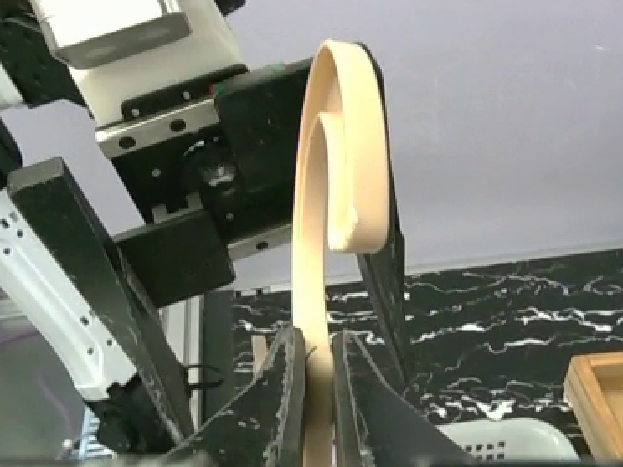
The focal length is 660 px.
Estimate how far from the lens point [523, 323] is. About 32.1 inches
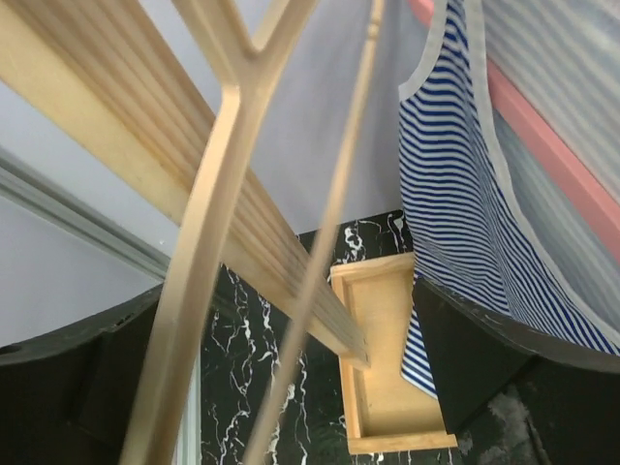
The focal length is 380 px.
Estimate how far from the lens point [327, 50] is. About 13.3 inches
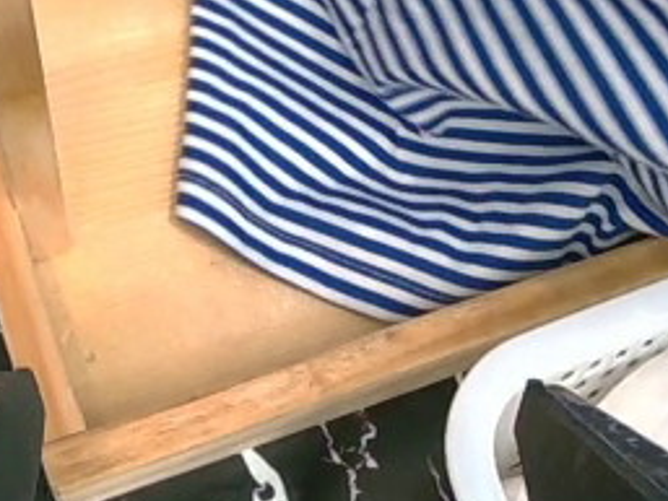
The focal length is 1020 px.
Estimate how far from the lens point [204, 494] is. About 14.7 inches
